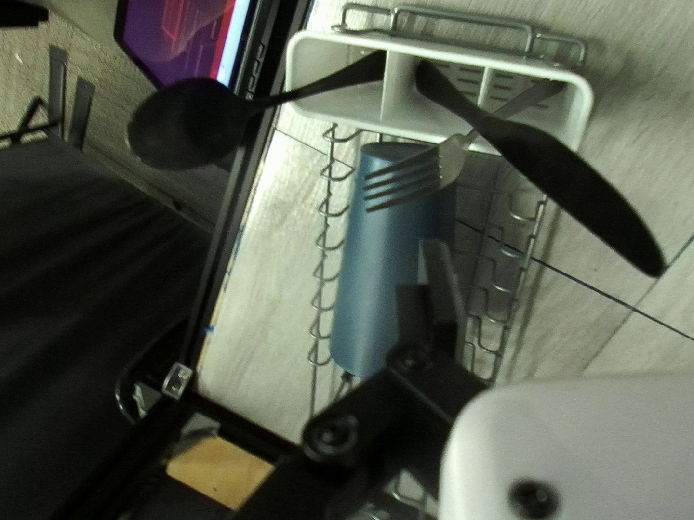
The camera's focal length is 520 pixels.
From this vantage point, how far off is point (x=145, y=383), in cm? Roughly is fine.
56 cm

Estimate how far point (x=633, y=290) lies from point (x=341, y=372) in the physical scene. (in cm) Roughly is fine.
26 cm

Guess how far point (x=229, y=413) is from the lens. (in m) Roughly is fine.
0.56 m

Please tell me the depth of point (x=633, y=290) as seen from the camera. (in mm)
375 mm

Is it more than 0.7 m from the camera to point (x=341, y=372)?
nope

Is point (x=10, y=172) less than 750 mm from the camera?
nope

